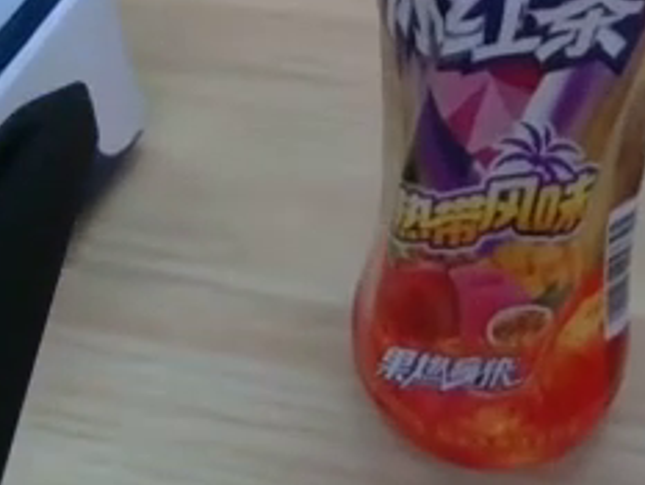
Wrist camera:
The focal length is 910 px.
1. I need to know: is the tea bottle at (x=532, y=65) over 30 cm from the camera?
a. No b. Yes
a.
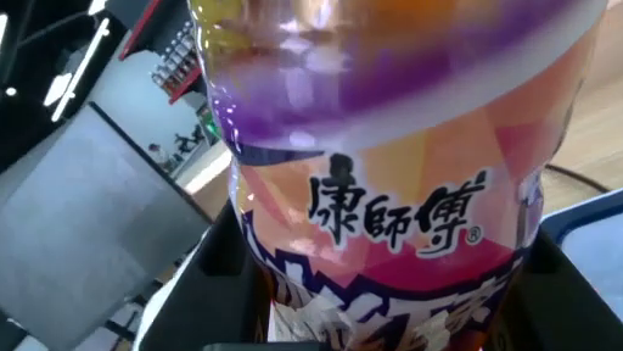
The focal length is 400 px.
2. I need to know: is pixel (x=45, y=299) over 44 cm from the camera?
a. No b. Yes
b.
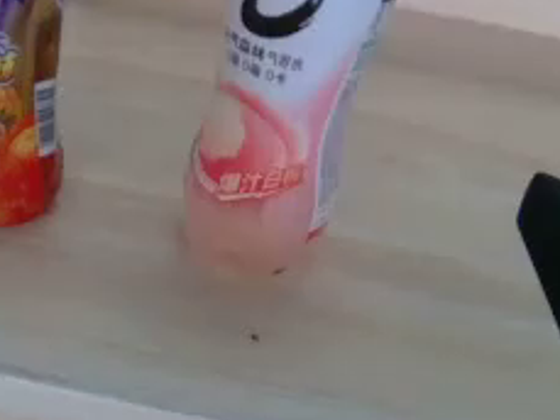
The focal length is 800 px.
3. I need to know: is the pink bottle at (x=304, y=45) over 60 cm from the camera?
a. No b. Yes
a.
